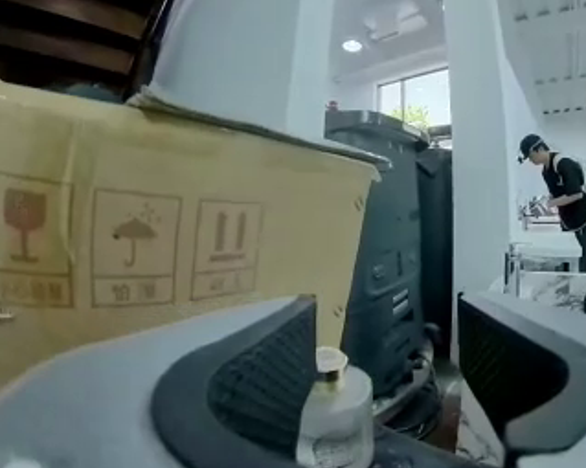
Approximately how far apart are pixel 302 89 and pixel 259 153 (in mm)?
367

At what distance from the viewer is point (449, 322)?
1195mm

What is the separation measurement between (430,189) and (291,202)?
1227mm

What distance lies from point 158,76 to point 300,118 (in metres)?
1.662

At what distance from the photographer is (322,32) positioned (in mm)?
492

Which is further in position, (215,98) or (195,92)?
(195,92)

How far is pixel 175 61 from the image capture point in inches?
50.54

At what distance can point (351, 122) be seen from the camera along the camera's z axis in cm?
70.8

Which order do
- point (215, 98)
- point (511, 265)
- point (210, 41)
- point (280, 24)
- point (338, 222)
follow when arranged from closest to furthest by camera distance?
point (338, 222)
point (280, 24)
point (511, 265)
point (215, 98)
point (210, 41)

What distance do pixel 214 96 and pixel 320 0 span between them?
426 mm

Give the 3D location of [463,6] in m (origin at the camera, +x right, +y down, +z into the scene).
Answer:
(0.744, -1.058, 0.835)

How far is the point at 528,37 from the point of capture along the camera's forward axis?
1.687 m

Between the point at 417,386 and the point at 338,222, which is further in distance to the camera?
the point at 417,386

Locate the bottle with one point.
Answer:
(338,421)

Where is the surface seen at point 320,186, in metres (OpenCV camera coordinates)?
(0.023, -0.040, 0.237)

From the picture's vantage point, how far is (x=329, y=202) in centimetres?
25.0

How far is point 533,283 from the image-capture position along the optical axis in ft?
2.395

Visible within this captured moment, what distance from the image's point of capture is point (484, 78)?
841 millimetres
